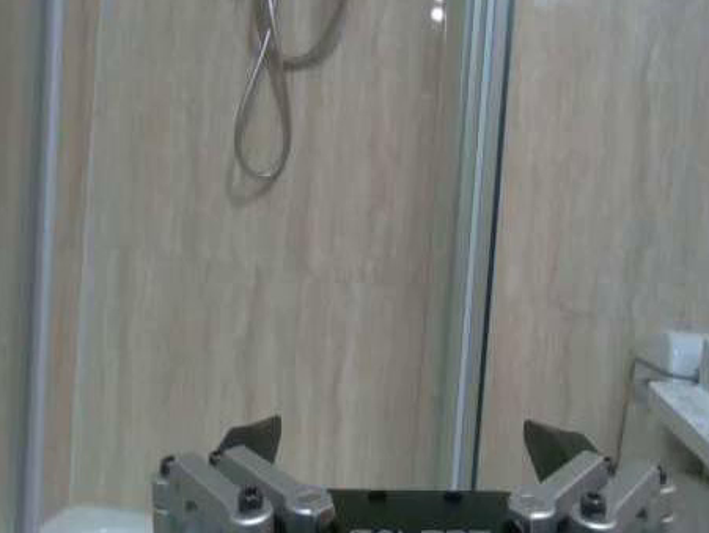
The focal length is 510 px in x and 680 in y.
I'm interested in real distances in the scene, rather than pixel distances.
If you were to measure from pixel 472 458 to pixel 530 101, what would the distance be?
63.8 centimetres

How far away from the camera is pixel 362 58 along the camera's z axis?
1107mm

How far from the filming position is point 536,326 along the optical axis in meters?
1.094

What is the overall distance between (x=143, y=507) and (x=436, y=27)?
3.279 feet

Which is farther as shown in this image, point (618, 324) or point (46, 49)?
point (618, 324)

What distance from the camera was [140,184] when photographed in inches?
44.10

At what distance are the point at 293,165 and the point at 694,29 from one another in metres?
0.897

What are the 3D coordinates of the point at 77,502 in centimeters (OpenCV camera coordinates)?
(-59.3, 38.0, 113.4)

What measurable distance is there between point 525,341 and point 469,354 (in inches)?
17.29

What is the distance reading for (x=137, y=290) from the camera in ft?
3.679

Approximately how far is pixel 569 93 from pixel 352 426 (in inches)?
28.04

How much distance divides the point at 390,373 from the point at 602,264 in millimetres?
489

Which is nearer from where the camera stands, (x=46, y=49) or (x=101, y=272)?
(x=46, y=49)

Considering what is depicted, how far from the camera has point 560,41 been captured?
109.3cm

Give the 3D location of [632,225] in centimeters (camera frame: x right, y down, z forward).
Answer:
(60.1, -6.7, 108.3)

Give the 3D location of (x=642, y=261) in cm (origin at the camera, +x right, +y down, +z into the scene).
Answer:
(62.1, -0.8, 108.2)

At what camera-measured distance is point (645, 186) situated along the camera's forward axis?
1.083 meters

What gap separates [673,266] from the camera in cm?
107.9

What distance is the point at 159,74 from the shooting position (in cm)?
112.1

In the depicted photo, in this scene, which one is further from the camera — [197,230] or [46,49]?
[197,230]

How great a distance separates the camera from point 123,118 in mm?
1122
